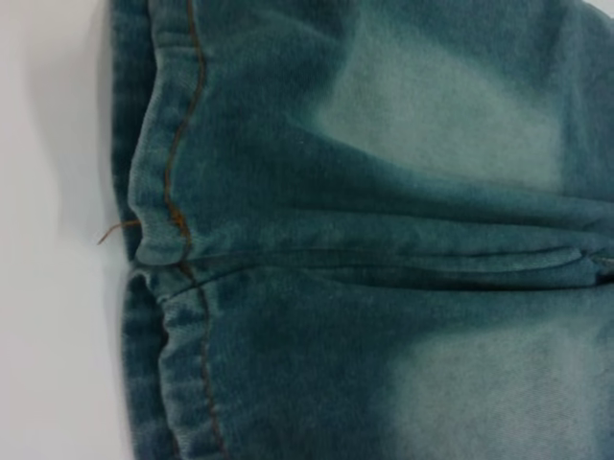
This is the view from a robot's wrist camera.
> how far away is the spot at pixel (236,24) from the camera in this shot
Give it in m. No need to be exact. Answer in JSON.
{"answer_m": 0.22}
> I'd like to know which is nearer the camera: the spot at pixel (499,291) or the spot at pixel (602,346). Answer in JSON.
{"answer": "spot at pixel (499,291)"}
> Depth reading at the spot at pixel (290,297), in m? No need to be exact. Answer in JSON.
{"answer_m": 0.21}
